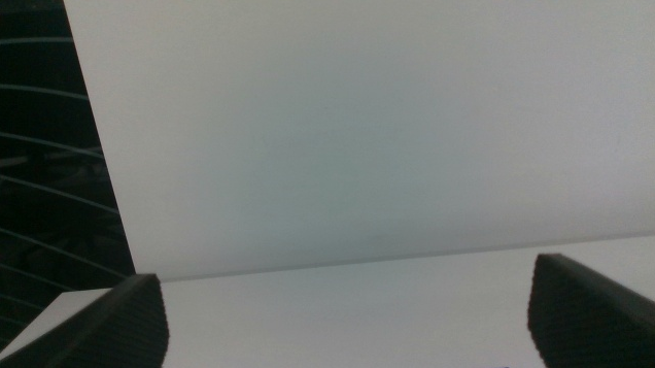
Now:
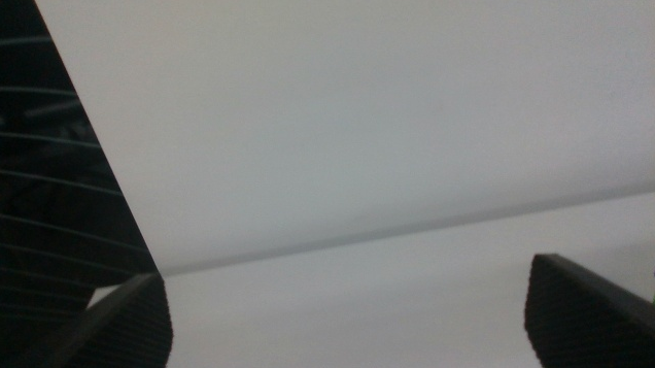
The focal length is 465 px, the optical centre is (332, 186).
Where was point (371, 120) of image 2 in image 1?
[394, 117]
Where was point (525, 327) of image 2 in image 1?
on the gripper
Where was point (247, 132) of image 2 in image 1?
[255, 119]
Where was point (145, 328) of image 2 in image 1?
on the gripper
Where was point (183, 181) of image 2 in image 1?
[178, 172]
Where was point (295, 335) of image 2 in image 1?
[283, 351]
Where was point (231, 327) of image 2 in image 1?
[206, 338]
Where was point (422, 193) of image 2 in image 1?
[449, 213]
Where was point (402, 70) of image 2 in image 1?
[431, 61]
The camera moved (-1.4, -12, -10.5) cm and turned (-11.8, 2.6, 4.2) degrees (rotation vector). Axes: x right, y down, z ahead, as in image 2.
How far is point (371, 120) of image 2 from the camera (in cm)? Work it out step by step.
In image 1: (394, 117)
Lens distortion: small
Corrected for the turn = (394, 117) rotated by (11.8, -2.6, -4.2) degrees = (366, 11)
Shift in y = 11 - 120 = -109 px
Pixels from centre = 11 - 186 = -175 px
Depth = (focal length * move down - pixels from centre * move ahead) / shift = (465 * (-12) - (-175) * (-10.5)) / (-109) = (-5580 - 1837.5) / (-109) = -7417.5 / (-109) = 68.1 cm
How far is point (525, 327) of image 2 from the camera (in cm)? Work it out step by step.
In image 1: it moves with the camera, so can't triangulate
Estimated depth: about 9.8 cm
